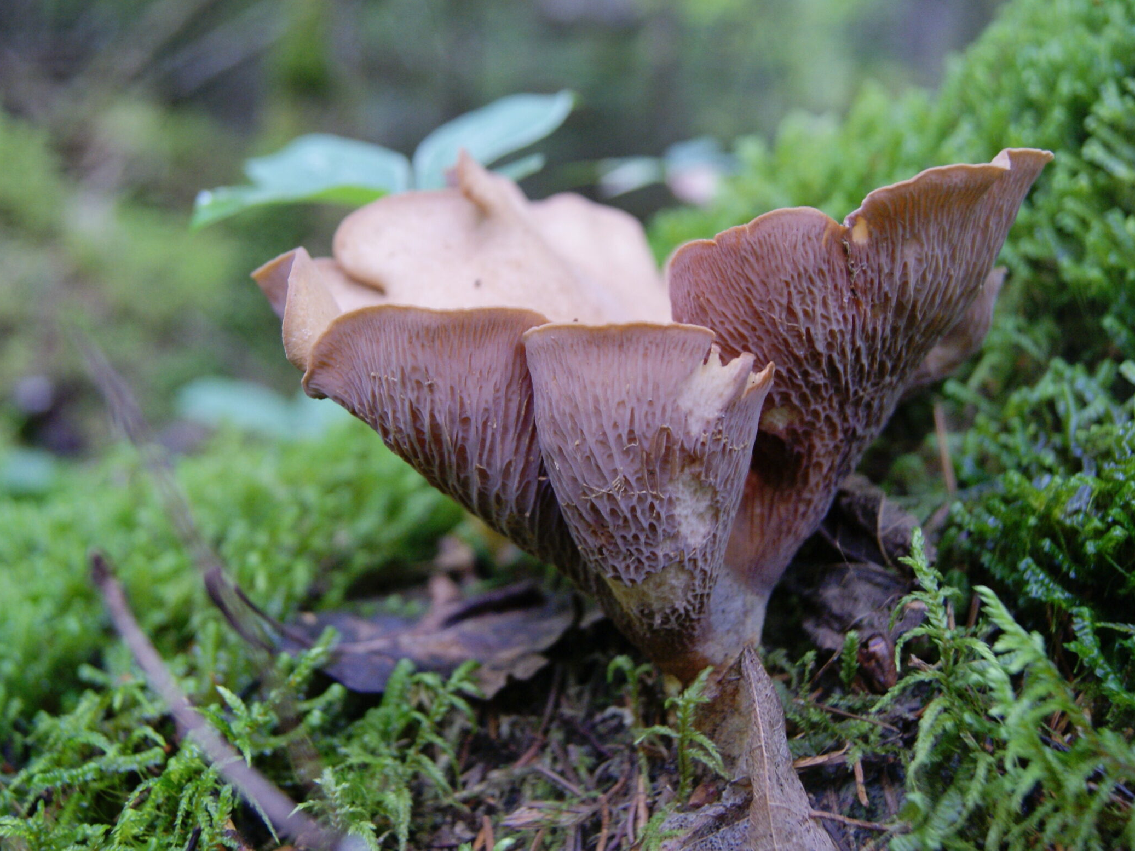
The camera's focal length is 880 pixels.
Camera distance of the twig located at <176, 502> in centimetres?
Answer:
13.8
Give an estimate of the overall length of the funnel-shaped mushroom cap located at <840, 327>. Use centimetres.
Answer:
6.2
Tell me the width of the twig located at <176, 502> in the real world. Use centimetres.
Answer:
0.3
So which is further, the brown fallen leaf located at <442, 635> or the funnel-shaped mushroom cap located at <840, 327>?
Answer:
brown fallen leaf
